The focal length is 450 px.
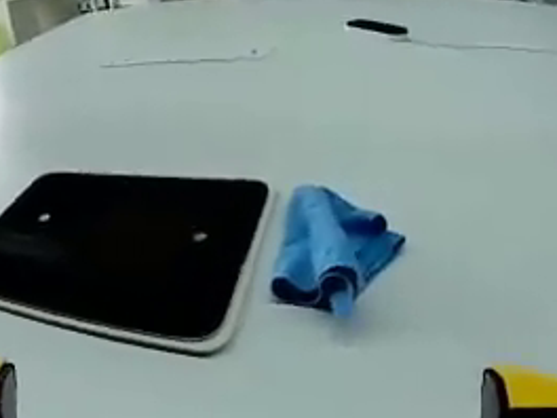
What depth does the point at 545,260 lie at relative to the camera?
25.5cm

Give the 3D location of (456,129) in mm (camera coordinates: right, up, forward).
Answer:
(176, 74, 407)

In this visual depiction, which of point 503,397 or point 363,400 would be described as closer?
point 503,397

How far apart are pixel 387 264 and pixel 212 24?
744mm

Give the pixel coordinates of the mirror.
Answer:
(114, 256)

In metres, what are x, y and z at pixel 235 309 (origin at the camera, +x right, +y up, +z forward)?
(-0.023, -0.056, 0.243)

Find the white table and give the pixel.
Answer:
(539,210)

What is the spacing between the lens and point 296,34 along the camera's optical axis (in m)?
0.73

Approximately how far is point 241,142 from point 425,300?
24.0 cm

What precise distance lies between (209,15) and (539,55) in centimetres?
69.8

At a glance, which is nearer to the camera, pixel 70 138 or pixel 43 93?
pixel 70 138

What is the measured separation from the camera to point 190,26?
2.830 ft

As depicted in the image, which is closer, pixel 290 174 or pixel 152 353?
pixel 152 353

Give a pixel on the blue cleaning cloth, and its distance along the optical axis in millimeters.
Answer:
(332, 250), 235 millimeters

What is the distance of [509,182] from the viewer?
12.88 inches

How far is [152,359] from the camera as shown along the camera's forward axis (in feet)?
0.73

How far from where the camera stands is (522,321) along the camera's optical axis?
8.67 inches

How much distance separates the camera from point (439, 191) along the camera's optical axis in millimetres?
327

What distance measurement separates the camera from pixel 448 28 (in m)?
0.72

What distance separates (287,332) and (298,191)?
0.391ft
